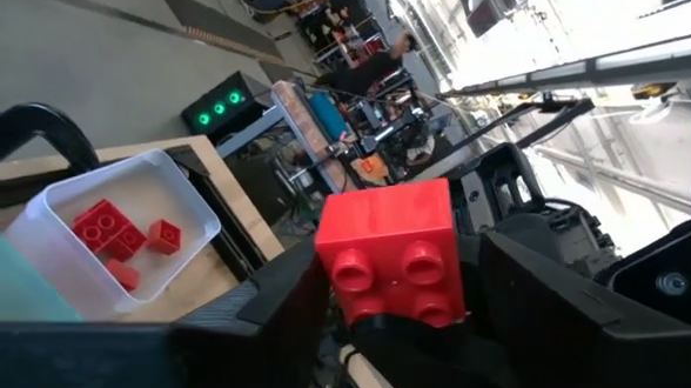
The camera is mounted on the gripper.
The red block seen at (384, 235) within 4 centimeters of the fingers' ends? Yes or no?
yes
